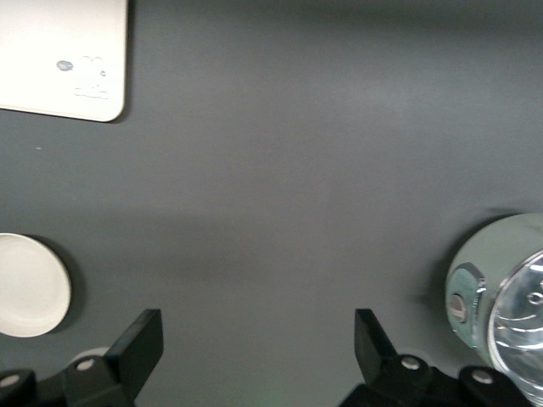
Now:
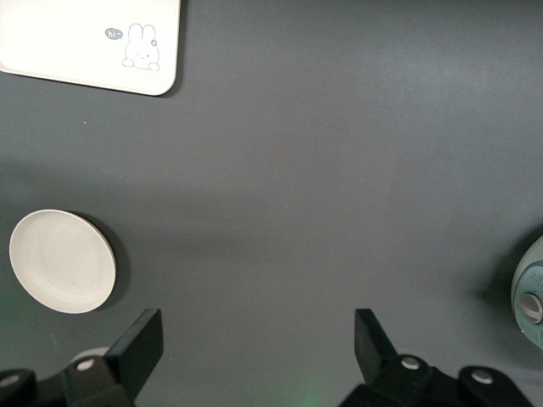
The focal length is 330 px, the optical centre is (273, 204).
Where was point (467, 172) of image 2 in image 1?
[396, 184]
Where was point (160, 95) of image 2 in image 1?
[110, 121]
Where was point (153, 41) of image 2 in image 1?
[102, 71]
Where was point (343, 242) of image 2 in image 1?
[288, 255]
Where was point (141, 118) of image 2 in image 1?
[92, 143]
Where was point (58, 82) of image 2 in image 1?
[11, 111]
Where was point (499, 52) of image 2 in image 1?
[414, 77]
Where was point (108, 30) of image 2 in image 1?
[59, 63]
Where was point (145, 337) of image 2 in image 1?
on the gripper
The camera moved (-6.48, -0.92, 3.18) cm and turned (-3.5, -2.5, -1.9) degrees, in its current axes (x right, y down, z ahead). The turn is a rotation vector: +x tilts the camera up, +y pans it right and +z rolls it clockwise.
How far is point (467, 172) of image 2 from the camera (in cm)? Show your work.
Same point in image 1: (396, 184)
Lens distortion: small
Corrected for the turn = (396, 184) rotated by (3.5, 2.5, 1.9) degrees = (414, 168)
Parallax in x = 414 - 467 = -53 px
Pixels from centre = 414 - 273 = 141 px
Depth = (focal length · move right - pixels from centre · move ahead) / parallax = (330 · (-6.48) - 141 · 3.18) / (-53) = (-2138.4 - 448.38) / (-53) = -2586.78 / (-53) = 48.8 cm
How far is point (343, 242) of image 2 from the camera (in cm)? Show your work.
Same point in image 1: (288, 255)
Lens distortion: small
Corrected for the turn = (288, 255) rotated by (3.5, 2.5, 1.9) degrees = (301, 235)
Parallax in x = 301 - 343 = -42 px
Pixels from centre = 301 - 273 = 28 px
Depth = (focal length · move right - pixels from centre · move ahead) / parallax = (330 · (-6.48) - 28 · 3.18) / (-42) = (-2138.4 - 89.04) / (-42) = -2227.44 / (-42) = 53.0 cm
